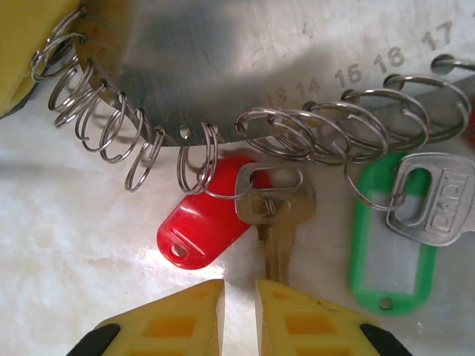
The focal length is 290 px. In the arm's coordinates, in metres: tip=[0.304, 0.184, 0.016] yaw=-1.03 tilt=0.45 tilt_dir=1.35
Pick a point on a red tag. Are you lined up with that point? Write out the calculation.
Red tag: at (203, 225)
Going straight down, the gripper lands at: (247, 279)
Gap right in the picture ≈ -0.013 m
Gap up in the picture ≈ 0.019 m
Picture right, in the arm's axes = (cos(yaw), sin(yaw)) = (cos(-1.03), sin(-1.03)) = (0.515, -0.857)
Picture up, in the arm's axes = (-sin(yaw), cos(yaw)) = (0.857, 0.515)
Move = gap right · picture right + gap up · picture up = -0.013 · (0.515, -0.857) + 0.019 · (0.857, 0.515) = (0.010, 0.021) m
New position = tip + move = (0.304, 0.184) + (0.010, 0.021) = (0.314, 0.205) m
Distance to move = √(0.010² + 0.021²) = 0.023 m
Lined up (within 0.02 m)? 0.023 ≥ 0.02, so no
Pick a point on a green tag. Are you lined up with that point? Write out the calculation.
Green tag: at (391, 270)
Going straight down, the gripper lands at: (247, 279)
Gap right in the picture ≈ 0.044 m
Gap up in the picture ≈ 0.012 m
Picture right, in the arm's axes = (cos(yaw), sin(yaw)) = (cos(-1.03), sin(-1.03)) = (0.515, -0.857)
Picture up, in the arm's axes = (-sin(yaw), cos(yaw)) = (0.857, 0.515)
Move = gap right · picture right + gap up · picture up = 0.044 · (0.515, -0.857) + 0.012 · (0.857, 0.515) = (0.033, -0.032) m
New position = tip + move = (0.304, 0.184) + (0.033, -0.032) = (0.337, 0.152) m
Distance to move = √(0.033² + (-0.032)²) = 0.046 m
Lined up (within 0.02 m)? 0.046 ≥ 0.02, so no
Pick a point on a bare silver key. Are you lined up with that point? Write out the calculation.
Bare silver key: at (446, 216)
Going straight down, the gripper lands at: (247, 279)
Gap right in the picture ≈ 0.056 m
Gap up in the picture ≈ 0.028 m
Picture right, in the arm's axes = (cos(yaw), sin(yaw)) = (cos(-1.03), sin(-1.03)) = (0.515, -0.857)
Picture up, in the arm's axes = (-sin(yaw), cos(yaw)) = (0.857, 0.515)
Move = gap right · picture right + gap up · picture up = 0.056 · (0.515, -0.857) + 0.028 · (0.857, 0.515) = (0.053, -0.034) m
New position = tip + move = (0.304, 0.184) + (0.053, -0.034) = (0.357, 0.150) m
Distance to move = √(0.053² + (-0.034)²) = 0.063 m
Lined up (within 0.02 m)? 0.063 ≥ 0.02, so no
